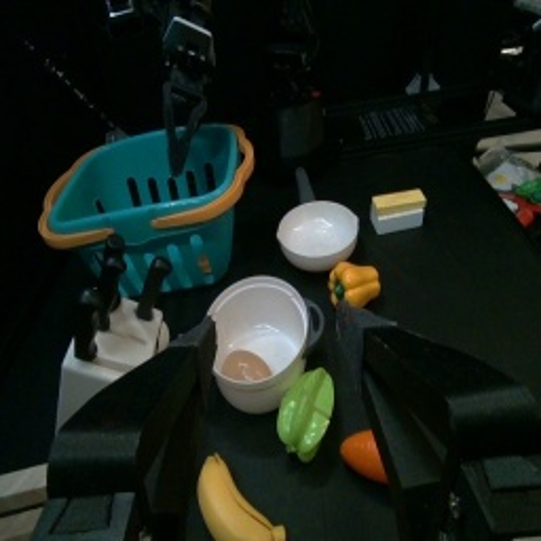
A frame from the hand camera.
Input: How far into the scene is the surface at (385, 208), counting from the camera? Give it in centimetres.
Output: 49.9cm
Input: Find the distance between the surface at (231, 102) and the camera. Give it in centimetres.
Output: 80.9cm
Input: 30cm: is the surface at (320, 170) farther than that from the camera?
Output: yes
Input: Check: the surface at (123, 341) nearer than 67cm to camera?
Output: yes
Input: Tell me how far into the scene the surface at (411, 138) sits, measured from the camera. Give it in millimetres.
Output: 657mm
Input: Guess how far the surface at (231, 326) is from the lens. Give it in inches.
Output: 16.0in
